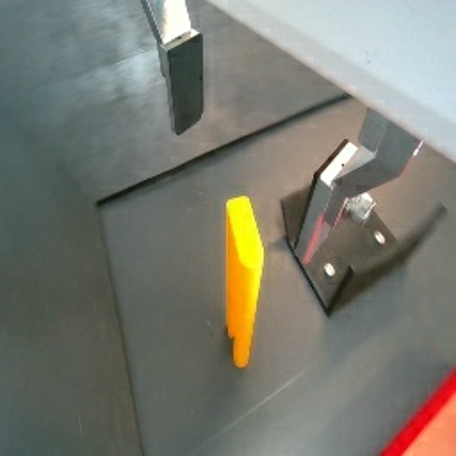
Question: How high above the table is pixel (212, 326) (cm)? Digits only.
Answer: 0.0

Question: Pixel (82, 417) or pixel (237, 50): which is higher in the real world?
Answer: pixel (237, 50)

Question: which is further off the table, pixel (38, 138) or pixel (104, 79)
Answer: pixel (104, 79)

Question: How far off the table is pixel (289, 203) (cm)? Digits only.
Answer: 3.4

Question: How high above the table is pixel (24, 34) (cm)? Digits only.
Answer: 12.3

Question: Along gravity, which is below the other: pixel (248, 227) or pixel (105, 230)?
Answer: pixel (105, 230)

